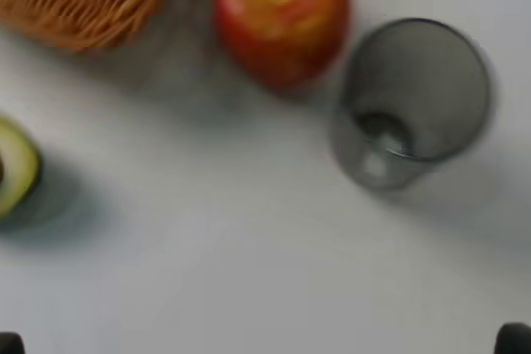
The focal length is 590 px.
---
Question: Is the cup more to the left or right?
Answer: Right

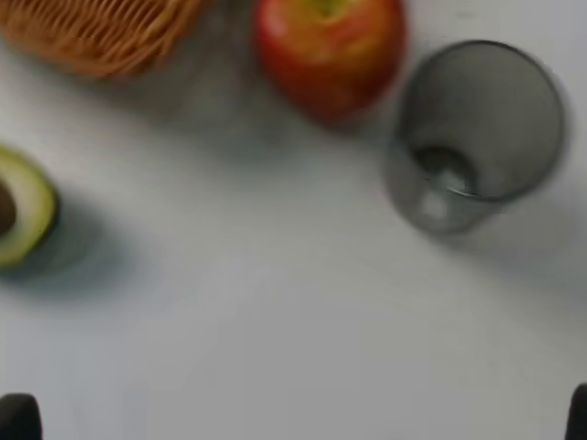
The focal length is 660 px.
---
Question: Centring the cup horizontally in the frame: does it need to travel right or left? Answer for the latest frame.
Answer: Left

